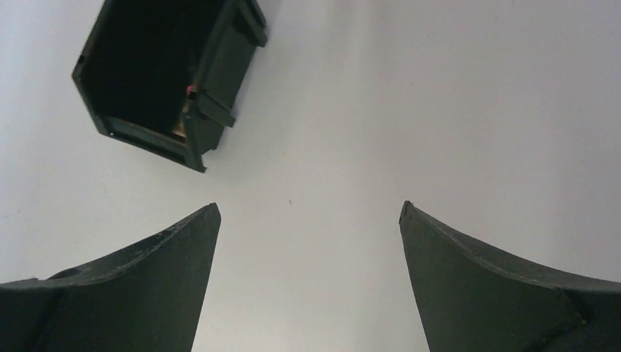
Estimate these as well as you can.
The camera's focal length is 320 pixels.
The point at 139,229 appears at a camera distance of 31.3 cm.
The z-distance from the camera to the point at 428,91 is 28.8 cm.
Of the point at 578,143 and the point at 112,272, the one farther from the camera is the point at 578,143.
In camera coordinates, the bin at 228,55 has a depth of 27.5 cm.
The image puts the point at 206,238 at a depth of 13.1 cm.
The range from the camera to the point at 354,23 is 30.5 cm.
